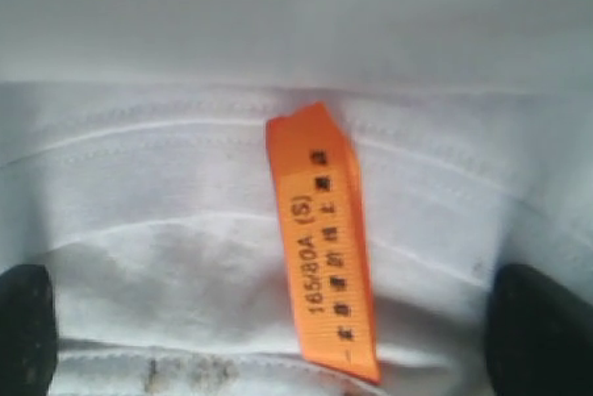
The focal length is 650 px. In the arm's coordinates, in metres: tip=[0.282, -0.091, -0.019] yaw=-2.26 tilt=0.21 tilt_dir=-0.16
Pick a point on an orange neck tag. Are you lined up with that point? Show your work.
Orange neck tag: pixel (324, 238)
Where the gripper would land: (269, 305)
Offset right in the picture ≈ 0.010 m
Offset up in the picture ≈ 0.017 m
Picture right, in the arm's axes = (cos(yaw), sin(yaw)) = (cos(-2.26), sin(-2.26)) = (-0.636, -0.772)
Picture up, in the arm's axes = (-sin(yaw), cos(yaw)) = (0.772, -0.636)
Move = offset right × picture right + offset up × picture up = 0.010 × (-0.636, -0.772) + 0.017 × (0.772, -0.636) = (0.007, -0.019) m
Goal = tip + move = (0.282, -0.091) + (0.007, -0.019) = (0.289, -0.110) m
Distance to move = √(0.007² + (-0.019)²) = 0.02025 m
Lined up (within 0.02 m)? 0.02025 ≥ 0.02, so no
